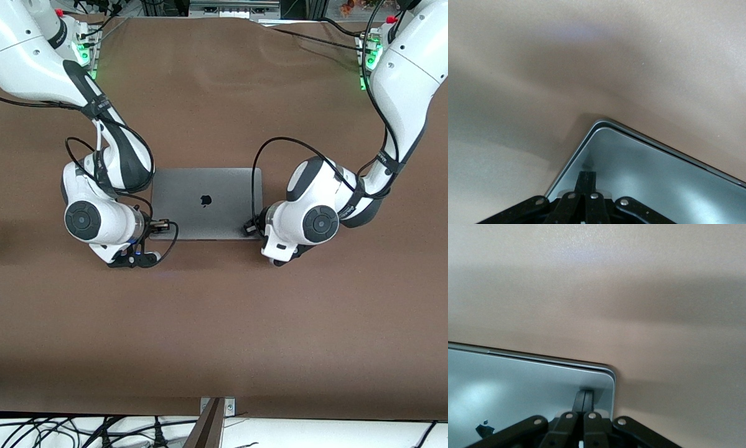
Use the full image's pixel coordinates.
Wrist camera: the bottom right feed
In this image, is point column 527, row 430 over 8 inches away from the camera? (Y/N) N
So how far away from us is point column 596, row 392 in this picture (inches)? The camera is 6.4 inches from point column 596, row 392.
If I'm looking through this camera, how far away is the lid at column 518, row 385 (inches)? 7.1 inches, roughly.
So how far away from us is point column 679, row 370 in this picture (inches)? It's roughly 5.9 inches from the lens.
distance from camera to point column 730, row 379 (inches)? Estimated at 5.7 inches.
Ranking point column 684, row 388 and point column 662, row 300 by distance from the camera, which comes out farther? It would be point column 684, row 388.
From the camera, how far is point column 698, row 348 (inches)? 5.5 inches from the camera.
